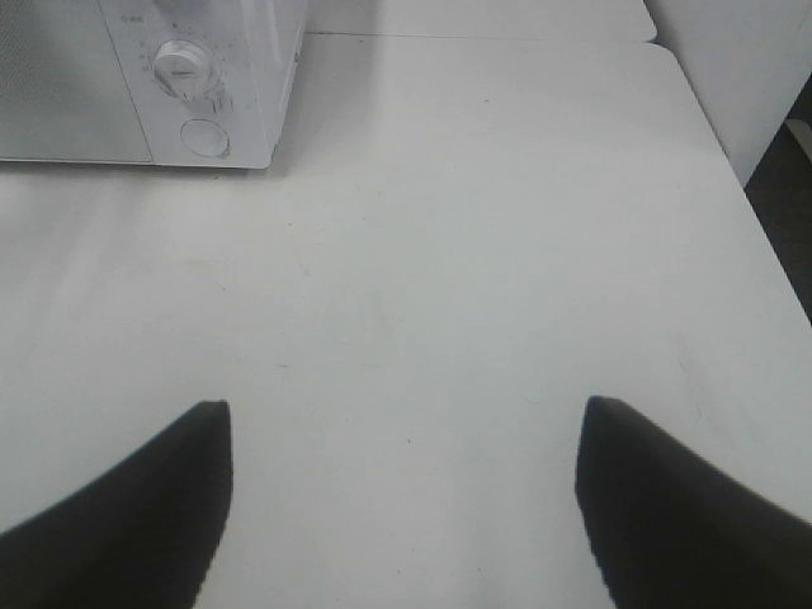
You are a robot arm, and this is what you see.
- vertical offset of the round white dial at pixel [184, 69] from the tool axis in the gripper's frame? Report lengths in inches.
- up 2.0 inches
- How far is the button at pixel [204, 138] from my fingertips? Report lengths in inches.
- 16.8 inches
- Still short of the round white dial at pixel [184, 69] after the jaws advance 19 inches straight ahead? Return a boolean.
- false
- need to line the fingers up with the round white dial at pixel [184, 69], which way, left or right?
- left
